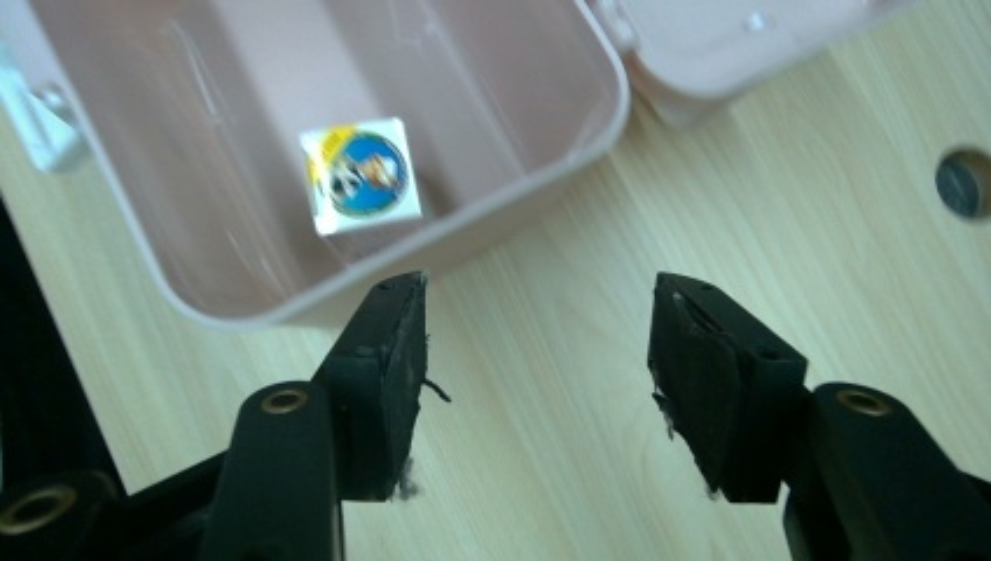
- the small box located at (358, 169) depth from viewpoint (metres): 0.238
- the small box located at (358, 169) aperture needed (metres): 0.048
